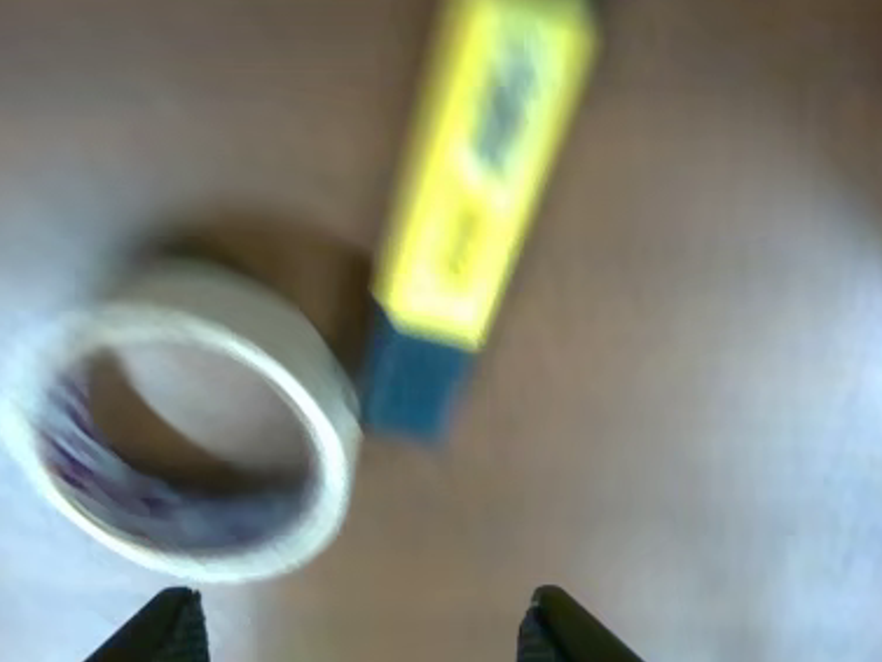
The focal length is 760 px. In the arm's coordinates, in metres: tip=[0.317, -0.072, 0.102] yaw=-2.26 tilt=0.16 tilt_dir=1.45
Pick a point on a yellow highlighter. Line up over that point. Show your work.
Yellow highlighter: pixel (518, 31)
Going straight down, the gripper lands at: (431, 284)
Offset right in the image ≈ 0.015 m
Offset up in the image ≈ 0.056 m
Image right, in the arm's axes = (cos(yaw), sin(yaw)) = (cos(-2.26), sin(-2.26)) = (-0.636, -0.772)
Image up, in the arm's axes = (-sin(yaw), cos(yaw)) = (0.772, -0.636)
Move = offset right · image right + offset up · image up = 0.015 · (-0.636, -0.772) + 0.056 · (0.772, -0.636) = (0.034, -0.047) m
Goal = tip + move = (0.317, -0.072) + (0.034, -0.047) = (0.351, -0.119) m
Length of the move = √(0.034² + (-0.047)²) = 0.058 m
Lined up to begin with (within 0.02 m)? 0.058 ≥ 0.02, so no
